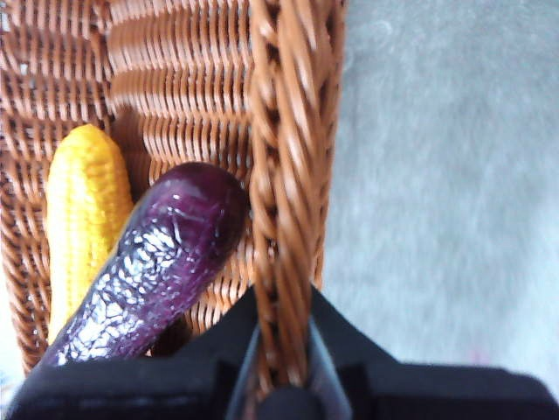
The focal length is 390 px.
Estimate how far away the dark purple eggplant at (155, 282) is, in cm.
14.1
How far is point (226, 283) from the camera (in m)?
0.173
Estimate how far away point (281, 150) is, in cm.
9.0
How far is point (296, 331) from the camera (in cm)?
9.5
